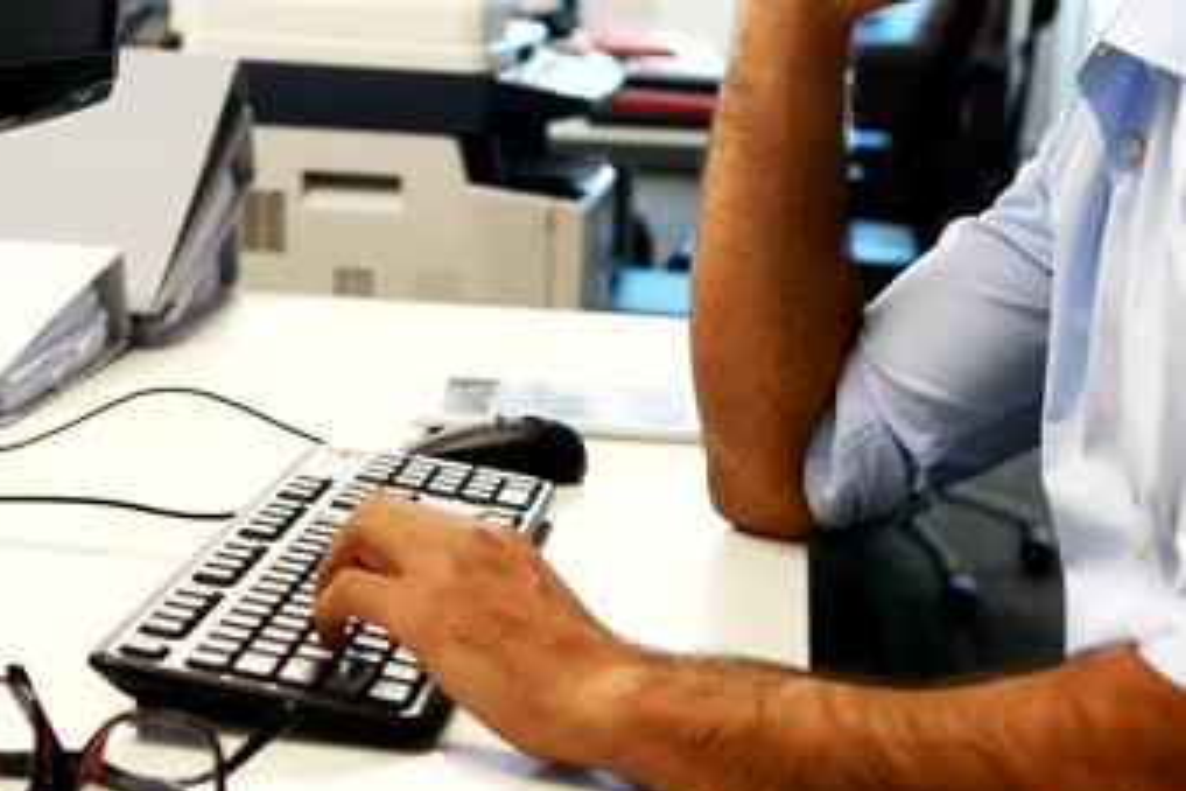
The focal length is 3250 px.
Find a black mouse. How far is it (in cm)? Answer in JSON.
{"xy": [512, 446], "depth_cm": 201.7}
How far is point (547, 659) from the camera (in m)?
1.585
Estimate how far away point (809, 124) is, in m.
2.036
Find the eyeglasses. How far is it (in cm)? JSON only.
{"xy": [103, 775], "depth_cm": 152.5}
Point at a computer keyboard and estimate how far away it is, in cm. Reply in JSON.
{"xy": [274, 596], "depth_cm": 168.5}
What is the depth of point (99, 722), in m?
1.603
